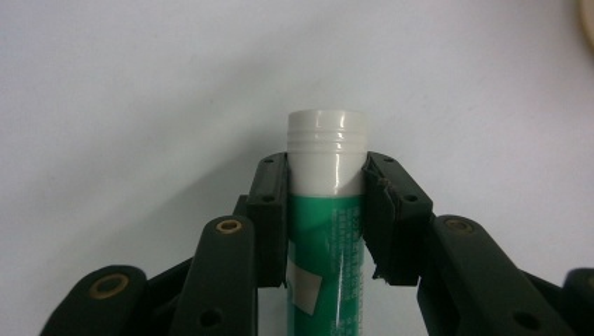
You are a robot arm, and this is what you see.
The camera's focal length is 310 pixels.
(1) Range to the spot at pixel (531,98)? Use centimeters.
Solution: Approximately 15.1 cm
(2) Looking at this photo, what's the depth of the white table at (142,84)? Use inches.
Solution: Approximately 6.0 in
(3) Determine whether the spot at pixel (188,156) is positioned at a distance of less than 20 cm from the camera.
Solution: Yep
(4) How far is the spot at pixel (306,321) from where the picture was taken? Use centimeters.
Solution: Approximately 8.0 cm
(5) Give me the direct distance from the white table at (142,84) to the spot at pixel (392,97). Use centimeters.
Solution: Approximately 12.6 cm
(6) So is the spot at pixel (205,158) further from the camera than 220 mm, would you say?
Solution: Nope
